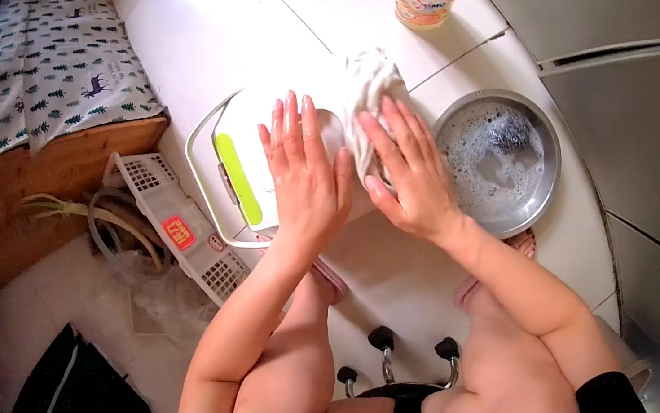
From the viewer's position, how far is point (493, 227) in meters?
0.479

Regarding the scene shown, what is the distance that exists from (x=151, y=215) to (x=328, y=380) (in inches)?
17.87

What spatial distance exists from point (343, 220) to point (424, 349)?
0.572 metres

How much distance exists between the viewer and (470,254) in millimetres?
284

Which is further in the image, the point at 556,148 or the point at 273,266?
the point at 556,148

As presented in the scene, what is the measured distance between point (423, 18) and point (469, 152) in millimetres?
252

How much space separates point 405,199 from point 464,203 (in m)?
0.251

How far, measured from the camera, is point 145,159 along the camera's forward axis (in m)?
0.546

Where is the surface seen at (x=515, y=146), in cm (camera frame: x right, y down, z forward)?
(32.8, -11.0, 40.5)

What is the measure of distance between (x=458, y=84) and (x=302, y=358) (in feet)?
1.686

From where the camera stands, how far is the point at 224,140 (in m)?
0.364

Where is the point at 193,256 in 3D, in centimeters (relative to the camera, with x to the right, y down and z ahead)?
(-29.2, 10.4, 53.2)

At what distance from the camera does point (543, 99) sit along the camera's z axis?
386 mm

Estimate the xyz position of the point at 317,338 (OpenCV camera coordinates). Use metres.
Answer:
(-0.022, 0.191, 0.369)

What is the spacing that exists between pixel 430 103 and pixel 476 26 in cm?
19.3

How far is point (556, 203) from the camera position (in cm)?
43.0

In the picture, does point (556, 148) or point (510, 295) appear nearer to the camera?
point (510, 295)

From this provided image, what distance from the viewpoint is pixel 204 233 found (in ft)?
2.026

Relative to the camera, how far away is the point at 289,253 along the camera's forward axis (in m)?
0.288

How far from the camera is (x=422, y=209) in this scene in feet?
0.947
